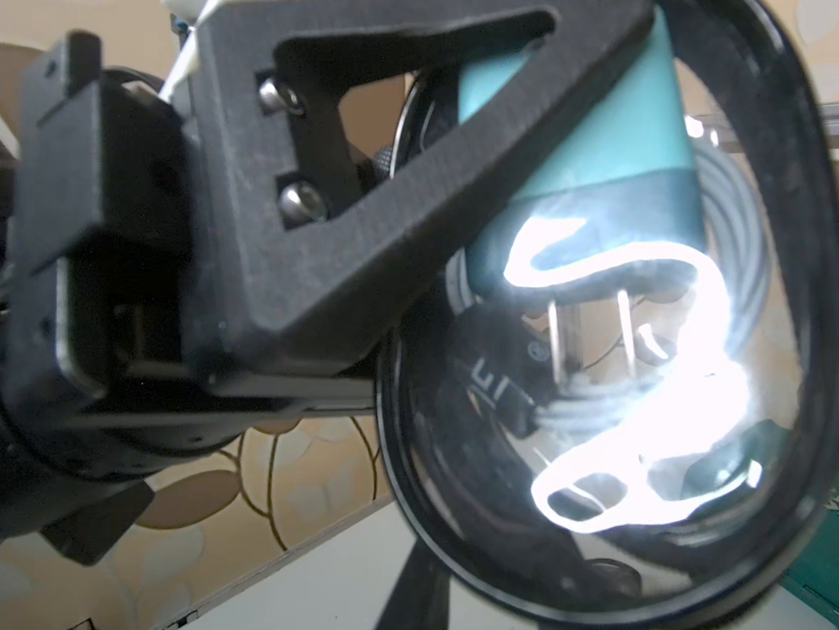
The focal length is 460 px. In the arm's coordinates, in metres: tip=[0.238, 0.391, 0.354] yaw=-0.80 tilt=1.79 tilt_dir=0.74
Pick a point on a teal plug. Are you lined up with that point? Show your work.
Teal plug: pixel (620, 127)
Going straight down, the gripper lands at: (485, 542)
Offset right in the picture ≈ 0.031 m
Offset up in the picture ≈ -0.002 m
Picture right, in the arm's axes = (cos(yaw), sin(yaw)) = (cos(-0.80), sin(-0.80)) = (0.697, -0.717)
Picture up, in the arm's axes = (-sin(yaw), cos(yaw)) = (0.717, 0.697)
Move = offset right × picture right + offset up × picture up = 0.031 × (0.697, -0.717) + (-0.002) × (0.717, 0.697) = (0.020, -0.024) m
Target = tip + move = (0.238, 0.391) + (0.020, -0.024) = (0.258, 0.367) m
Distance to move = √(0.020² + (-0.024)²) = 0.031 m
Lined up (within 0.02 m)? 0.031 ≥ 0.02, so no
